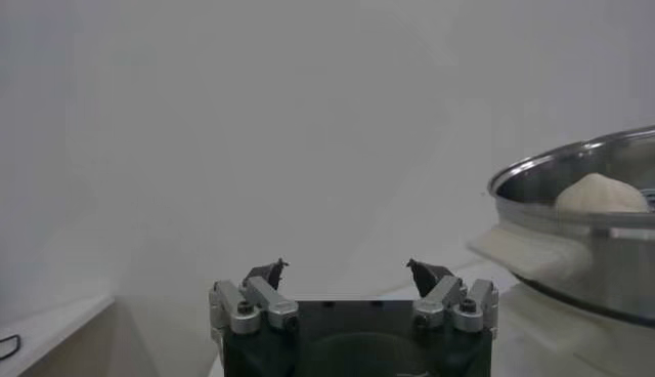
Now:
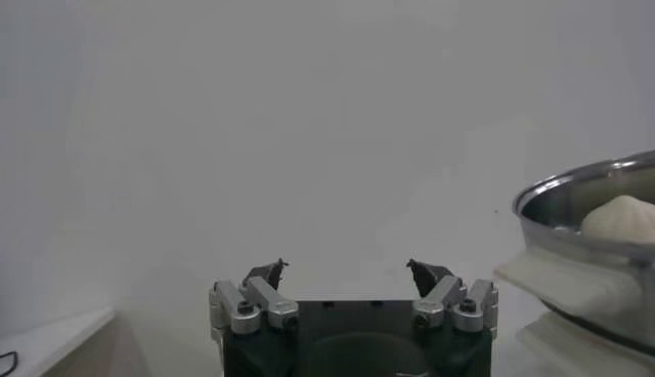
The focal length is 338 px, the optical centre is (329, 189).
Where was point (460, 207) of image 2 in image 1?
[446, 191]
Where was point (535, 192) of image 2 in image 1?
[511, 172]
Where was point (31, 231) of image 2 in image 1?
[27, 219]
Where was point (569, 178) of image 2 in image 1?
[544, 160]
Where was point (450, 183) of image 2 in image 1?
[437, 168]
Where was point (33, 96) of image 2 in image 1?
[24, 87]
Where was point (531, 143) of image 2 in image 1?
[515, 128]
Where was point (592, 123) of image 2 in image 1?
[573, 108]
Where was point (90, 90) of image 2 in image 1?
[81, 80]
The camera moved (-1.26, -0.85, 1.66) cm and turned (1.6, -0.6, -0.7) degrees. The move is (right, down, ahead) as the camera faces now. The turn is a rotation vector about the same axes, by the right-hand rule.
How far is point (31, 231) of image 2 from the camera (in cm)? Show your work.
Same point in image 1: (27, 219)
Lens distortion: small
With the camera's turn undone = (27, 219) rotated by (-1.6, 0.6, 0.7) degrees = (32, 225)
Shift in y = 225 − 231 = -6 px, too small to triangulate
Depth by eye ≈ 60.7 cm
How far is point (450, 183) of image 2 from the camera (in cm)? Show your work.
Same point in image 1: (437, 168)
Lens distortion: small
With the camera's turn undone = (437, 168) rotated by (-1.6, 0.6, 0.7) degrees = (441, 179)
Shift in x = 441 − 450 = -9 px, too small to triangulate
Depth by eye ≈ 60.4 cm
